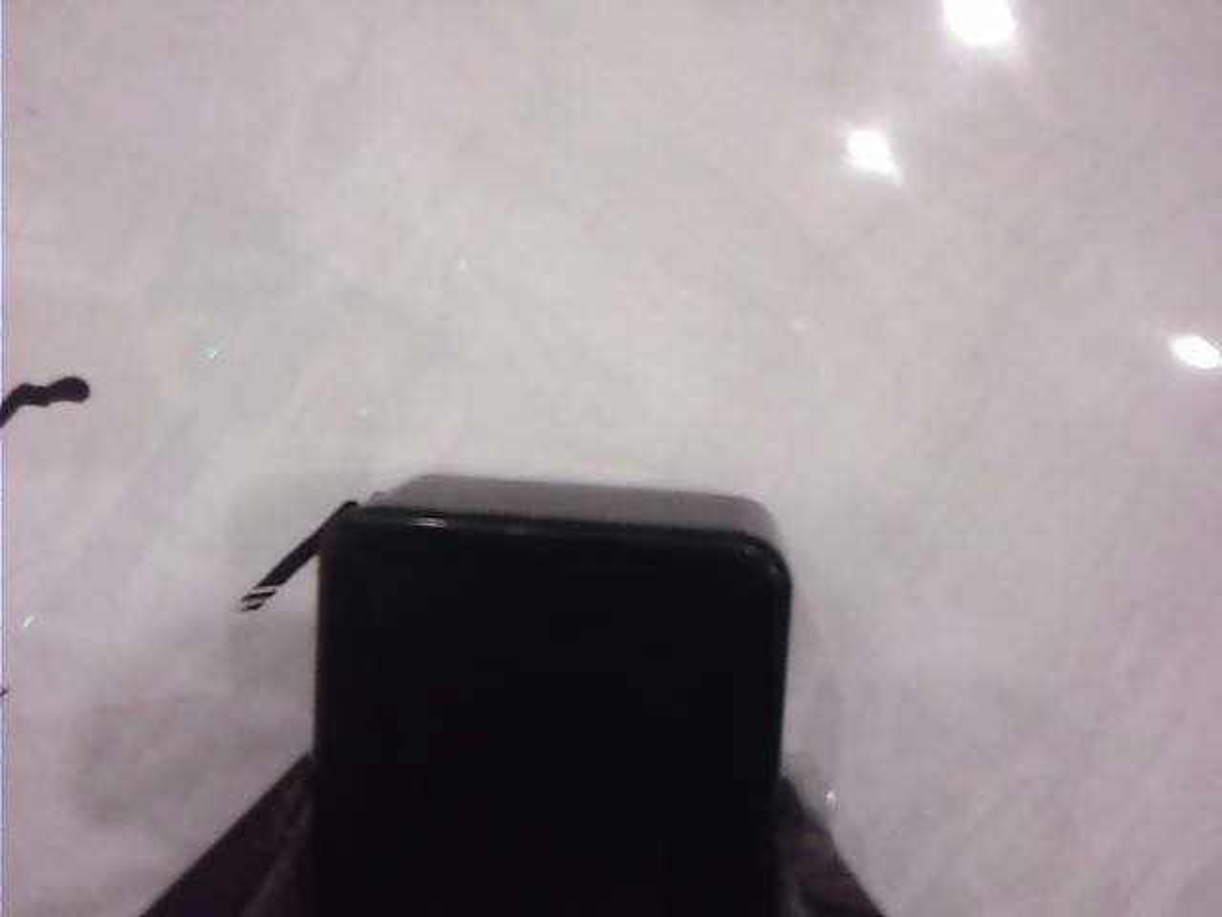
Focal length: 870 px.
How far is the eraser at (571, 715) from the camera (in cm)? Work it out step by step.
Real size ≈ 5.0 cm
Endpoints: (318, 710), (781, 720)
Apparent size = √((781 − 318)² + (720 − 710)²) = 463 px
Depth = focal length × real size ÷ apparent size = 870 × 5.0 ÷ 463 = 9.4 cm
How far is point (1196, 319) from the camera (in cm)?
11.0
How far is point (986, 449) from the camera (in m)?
0.113
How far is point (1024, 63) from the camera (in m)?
0.107
